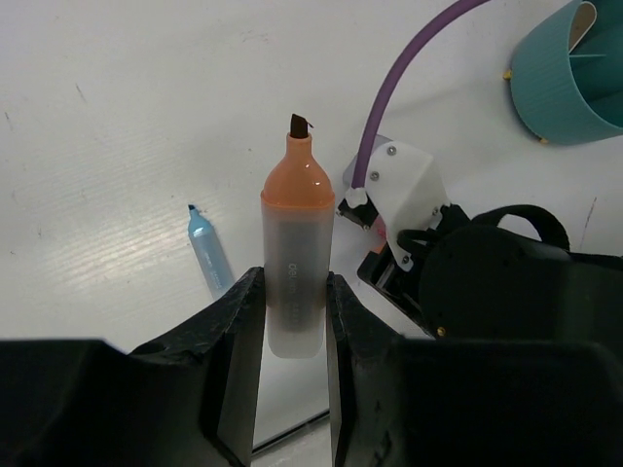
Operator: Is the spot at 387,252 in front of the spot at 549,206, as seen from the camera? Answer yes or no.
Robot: yes
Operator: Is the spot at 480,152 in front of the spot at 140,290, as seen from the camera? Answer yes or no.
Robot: no
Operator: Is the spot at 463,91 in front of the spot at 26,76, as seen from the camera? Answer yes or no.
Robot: no
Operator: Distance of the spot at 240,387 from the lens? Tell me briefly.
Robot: Maybe 9.2cm.
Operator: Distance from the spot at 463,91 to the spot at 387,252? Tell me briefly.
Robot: It's about 27.6cm.
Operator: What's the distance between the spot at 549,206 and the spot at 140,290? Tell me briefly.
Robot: About 47.2cm, straight-line.
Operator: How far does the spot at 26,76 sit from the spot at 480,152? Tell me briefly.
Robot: Somewhere around 46.4cm.
